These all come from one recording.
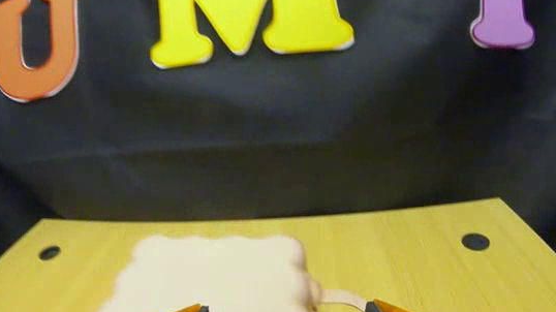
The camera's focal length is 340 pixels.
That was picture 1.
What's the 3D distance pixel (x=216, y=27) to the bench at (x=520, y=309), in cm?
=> approx. 67.1 cm
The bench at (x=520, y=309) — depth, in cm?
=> approx. 31.8 cm
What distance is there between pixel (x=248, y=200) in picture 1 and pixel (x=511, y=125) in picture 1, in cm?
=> approx. 52.8 cm
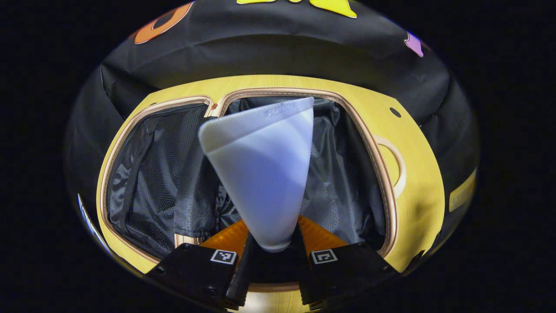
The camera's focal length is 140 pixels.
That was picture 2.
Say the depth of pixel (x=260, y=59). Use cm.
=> approx. 31.2 cm
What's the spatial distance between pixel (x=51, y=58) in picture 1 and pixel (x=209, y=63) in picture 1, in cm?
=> approx. 35.2 cm
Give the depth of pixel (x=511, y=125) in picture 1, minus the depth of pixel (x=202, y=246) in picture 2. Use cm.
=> 43.6 cm
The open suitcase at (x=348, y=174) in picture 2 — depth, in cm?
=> approx. 19.0 cm
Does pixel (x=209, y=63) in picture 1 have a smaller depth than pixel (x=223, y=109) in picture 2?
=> no
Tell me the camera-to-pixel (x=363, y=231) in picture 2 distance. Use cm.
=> approx. 14.3 cm
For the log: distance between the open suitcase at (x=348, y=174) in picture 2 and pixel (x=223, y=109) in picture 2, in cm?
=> approx. 22.5 cm
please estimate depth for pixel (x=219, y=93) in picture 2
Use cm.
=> approx. 32.0 cm
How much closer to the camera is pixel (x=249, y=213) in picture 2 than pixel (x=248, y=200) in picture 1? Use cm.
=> 53.7 cm
